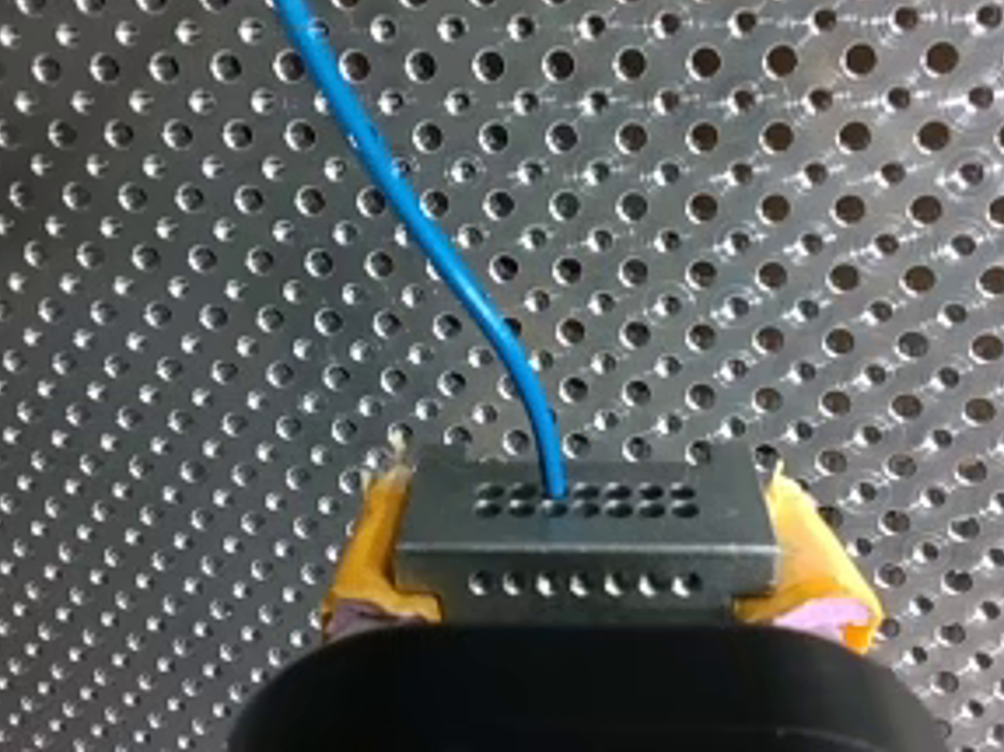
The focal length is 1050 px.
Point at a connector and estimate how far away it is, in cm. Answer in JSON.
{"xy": [589, 519], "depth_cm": 11.4}
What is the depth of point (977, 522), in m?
0.33
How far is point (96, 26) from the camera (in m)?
0.31
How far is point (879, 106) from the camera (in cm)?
27.9
